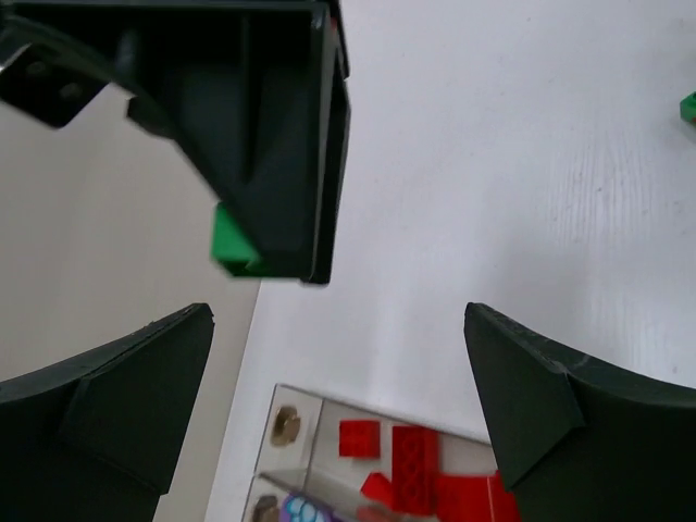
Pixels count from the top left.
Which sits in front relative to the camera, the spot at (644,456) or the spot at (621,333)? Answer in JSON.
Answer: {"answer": "spot at (644,456)"}
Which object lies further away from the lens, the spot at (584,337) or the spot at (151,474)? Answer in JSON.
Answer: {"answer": "spot at (584,337)"}
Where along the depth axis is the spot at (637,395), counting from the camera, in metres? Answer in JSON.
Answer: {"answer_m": 0.068}
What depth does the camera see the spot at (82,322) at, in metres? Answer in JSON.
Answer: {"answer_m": 0.386}
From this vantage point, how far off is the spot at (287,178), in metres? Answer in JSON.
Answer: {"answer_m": 0.133}
